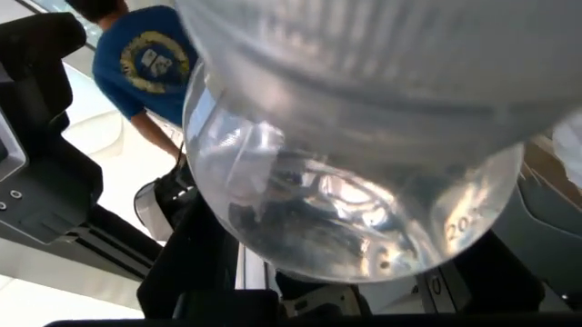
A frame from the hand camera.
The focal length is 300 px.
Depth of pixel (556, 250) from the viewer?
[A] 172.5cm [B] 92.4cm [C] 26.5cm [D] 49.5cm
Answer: B
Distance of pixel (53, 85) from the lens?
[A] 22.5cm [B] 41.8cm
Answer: A
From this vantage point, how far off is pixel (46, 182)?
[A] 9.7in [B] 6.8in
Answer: A
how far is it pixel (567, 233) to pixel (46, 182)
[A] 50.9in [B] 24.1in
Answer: A
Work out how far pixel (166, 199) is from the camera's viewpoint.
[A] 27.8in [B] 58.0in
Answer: A
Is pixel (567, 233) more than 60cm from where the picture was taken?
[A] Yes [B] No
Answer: A
